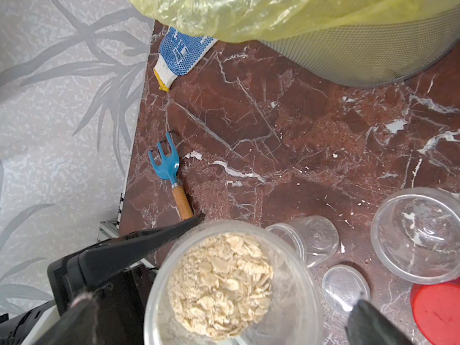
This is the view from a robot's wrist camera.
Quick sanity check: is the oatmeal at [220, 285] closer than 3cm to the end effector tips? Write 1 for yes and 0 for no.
0
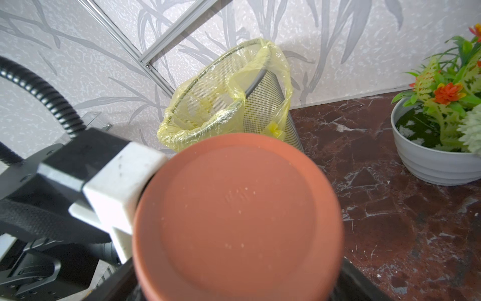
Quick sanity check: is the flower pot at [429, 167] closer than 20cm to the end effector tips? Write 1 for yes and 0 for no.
0
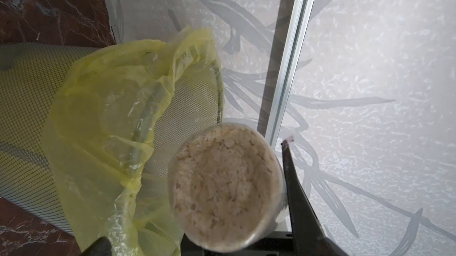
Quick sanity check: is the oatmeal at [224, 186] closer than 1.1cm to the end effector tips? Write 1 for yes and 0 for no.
0
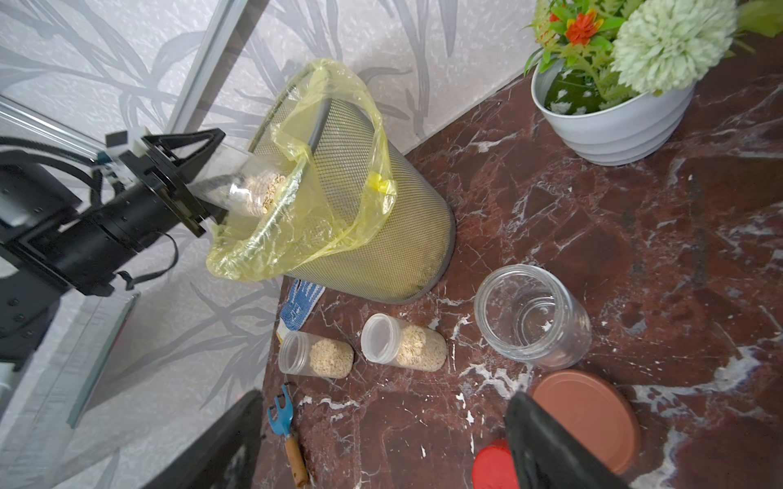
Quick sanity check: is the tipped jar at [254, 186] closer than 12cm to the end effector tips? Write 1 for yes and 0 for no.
0
